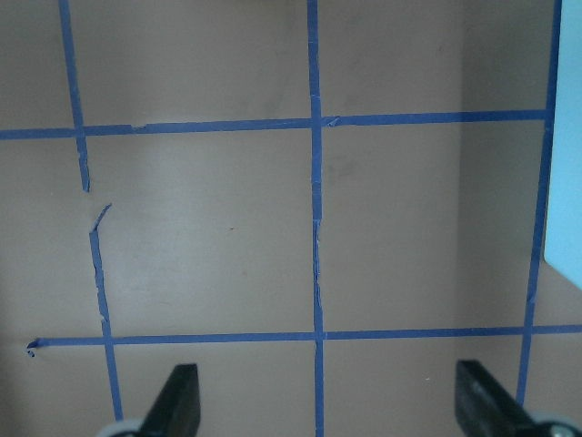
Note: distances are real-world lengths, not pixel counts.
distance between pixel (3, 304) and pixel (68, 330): 8.0 cm
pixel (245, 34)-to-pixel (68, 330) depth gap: 7.8 cm
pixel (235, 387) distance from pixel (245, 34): 39.6 cm
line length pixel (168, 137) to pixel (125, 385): 30.4 cm
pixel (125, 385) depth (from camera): 51.1 cm
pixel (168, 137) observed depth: 44.2 cm
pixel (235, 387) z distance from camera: 50.9 cm
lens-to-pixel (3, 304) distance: 48.8 cm
